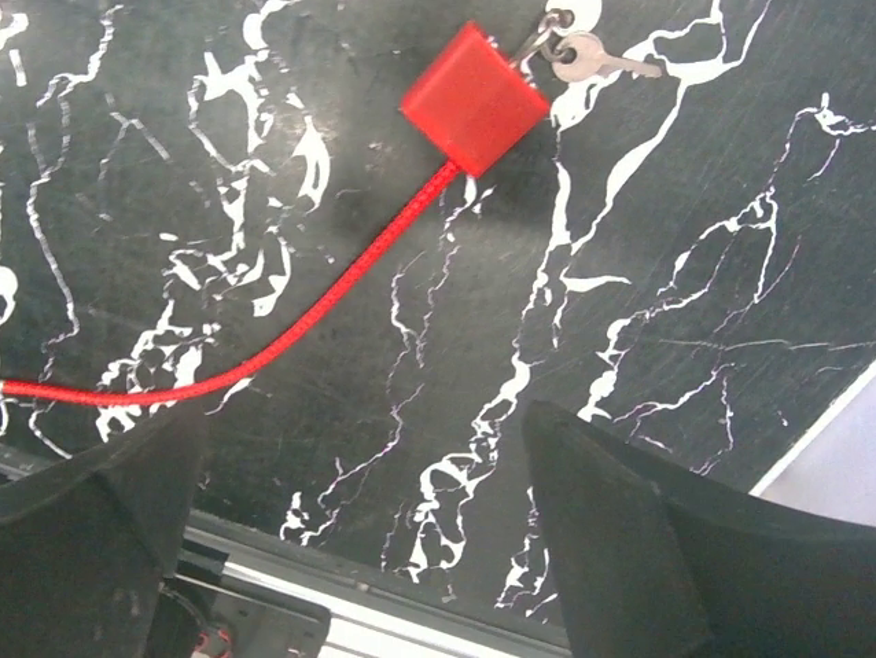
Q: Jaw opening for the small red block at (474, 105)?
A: 0.033 m
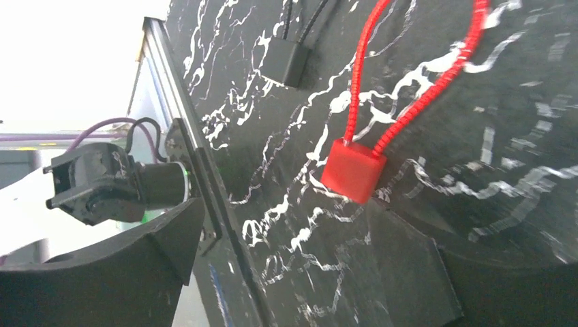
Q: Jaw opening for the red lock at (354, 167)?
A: 0.033 m
